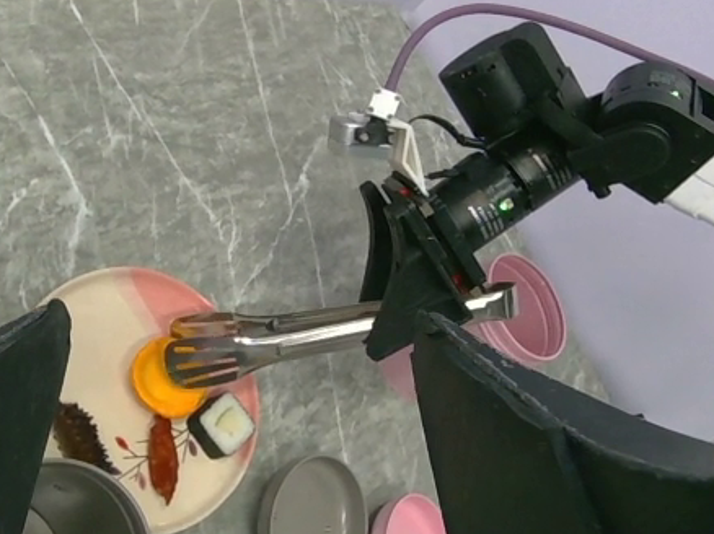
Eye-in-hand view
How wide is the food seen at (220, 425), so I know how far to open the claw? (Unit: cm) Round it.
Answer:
4 cm
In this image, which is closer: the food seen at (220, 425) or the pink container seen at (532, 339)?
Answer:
The food
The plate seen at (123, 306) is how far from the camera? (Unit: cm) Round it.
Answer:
52 cm
